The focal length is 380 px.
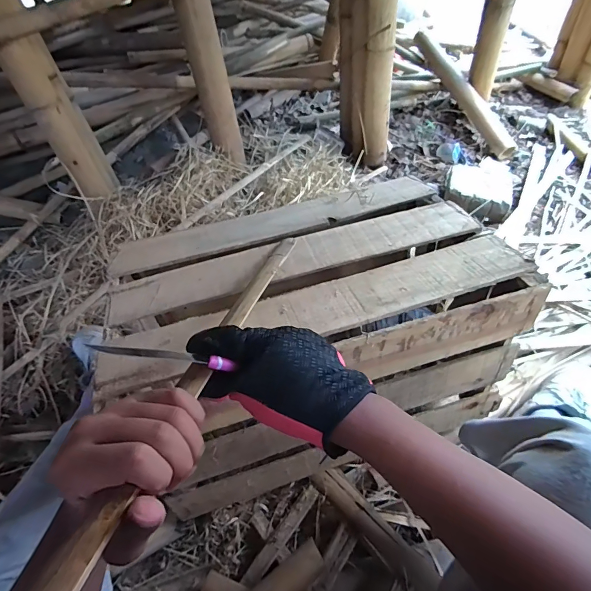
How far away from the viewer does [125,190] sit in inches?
44.84

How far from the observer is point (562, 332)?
34.79 inches

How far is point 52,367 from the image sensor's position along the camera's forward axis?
3.061 ft

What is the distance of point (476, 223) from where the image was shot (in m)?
0.606

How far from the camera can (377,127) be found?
132.6 centimetres

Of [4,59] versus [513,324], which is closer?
[513,324]

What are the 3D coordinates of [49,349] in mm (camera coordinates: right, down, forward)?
(-620, 136, 949)

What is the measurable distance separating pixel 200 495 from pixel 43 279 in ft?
3.001

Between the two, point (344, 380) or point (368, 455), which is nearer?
point (368, 455)

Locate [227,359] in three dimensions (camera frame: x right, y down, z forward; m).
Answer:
(-0.055, 0.052, 0.307)

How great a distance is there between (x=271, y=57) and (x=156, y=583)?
5.902 ft

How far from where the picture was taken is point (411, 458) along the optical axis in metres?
0.264

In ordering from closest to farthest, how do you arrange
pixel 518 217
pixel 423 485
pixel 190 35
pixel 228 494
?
pixel 423 485, pixel 228 494, pixel 190 35, pixel 518 217

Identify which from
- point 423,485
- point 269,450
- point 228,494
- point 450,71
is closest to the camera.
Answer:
point 423,485

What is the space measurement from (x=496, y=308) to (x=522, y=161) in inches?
47.49

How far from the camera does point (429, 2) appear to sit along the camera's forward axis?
7.273 ft

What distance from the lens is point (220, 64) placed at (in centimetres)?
109.1

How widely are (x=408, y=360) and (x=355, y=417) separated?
0.879 ft

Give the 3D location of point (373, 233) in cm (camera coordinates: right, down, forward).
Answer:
(12.7, -10.1, 61.2)

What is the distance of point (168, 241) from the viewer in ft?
2.171

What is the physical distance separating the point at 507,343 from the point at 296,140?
3.355 ft

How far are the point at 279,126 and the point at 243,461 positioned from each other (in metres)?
1.531

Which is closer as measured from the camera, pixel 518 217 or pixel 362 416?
pixel 362 416
